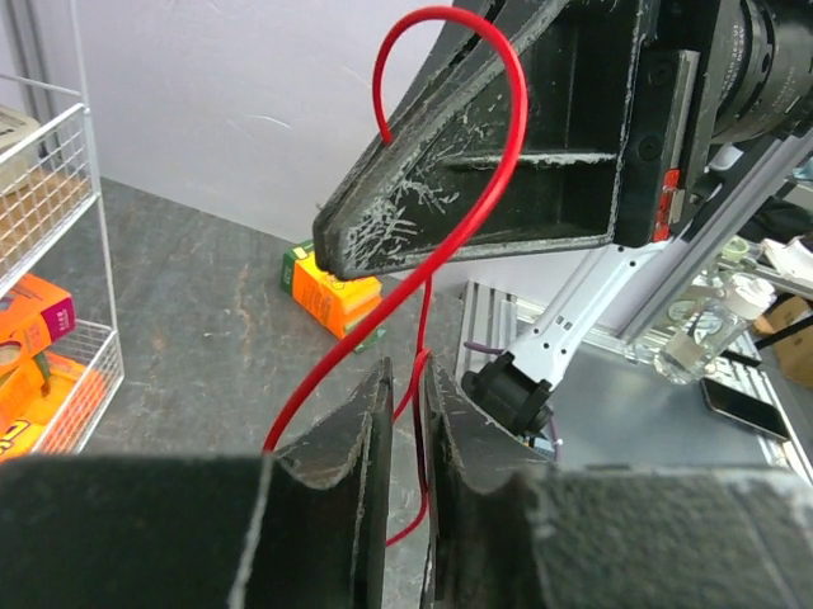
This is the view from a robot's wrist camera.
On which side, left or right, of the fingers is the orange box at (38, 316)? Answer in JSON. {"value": "left"}
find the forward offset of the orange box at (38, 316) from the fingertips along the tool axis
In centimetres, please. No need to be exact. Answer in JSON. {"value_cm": 18}
